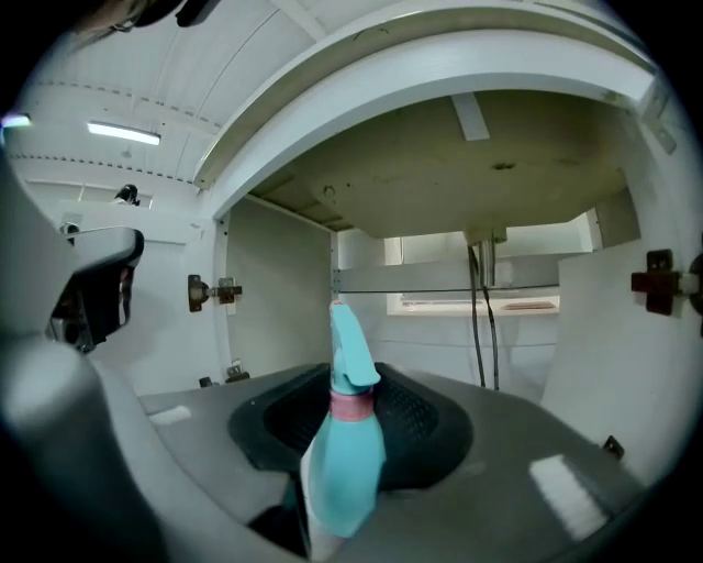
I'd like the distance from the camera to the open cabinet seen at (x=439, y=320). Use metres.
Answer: 0.481
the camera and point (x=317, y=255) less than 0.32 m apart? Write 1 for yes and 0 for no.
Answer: 0
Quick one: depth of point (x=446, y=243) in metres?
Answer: 0.579
